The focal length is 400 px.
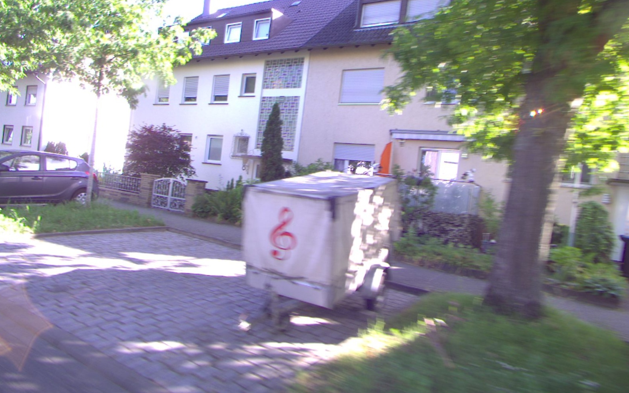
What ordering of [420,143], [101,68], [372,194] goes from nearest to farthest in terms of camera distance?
[372,194] → [101,68] → [420,143]

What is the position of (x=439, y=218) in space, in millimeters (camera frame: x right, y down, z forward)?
(3718, 621, 11640)

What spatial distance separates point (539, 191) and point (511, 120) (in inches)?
75.5

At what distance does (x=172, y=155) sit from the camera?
1536cm

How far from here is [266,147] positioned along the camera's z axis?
47.0 feet

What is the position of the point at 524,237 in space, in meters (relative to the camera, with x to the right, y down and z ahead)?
(2.38, 0.45, 4.40)

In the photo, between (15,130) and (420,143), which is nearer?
(420,143)

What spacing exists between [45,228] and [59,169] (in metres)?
4.64

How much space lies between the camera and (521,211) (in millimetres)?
4416

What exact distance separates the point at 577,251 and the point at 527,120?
436 cm

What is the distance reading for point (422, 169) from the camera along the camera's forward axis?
45.0 ft

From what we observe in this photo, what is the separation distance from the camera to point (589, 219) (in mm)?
8419

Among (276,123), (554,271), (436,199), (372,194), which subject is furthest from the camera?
(276,123)

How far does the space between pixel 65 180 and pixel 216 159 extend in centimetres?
867

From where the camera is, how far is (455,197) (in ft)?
37.8

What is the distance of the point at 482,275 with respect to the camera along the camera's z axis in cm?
764

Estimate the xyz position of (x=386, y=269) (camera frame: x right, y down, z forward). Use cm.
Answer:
(96, 94, 520)

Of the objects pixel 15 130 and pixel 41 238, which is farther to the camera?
pixel 15 130

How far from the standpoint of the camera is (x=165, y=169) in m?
15.8

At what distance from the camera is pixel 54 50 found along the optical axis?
888 cm

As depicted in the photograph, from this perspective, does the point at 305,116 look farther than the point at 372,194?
Yes

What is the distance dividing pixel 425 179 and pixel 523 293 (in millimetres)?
7623

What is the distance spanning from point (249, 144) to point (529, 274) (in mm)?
14619
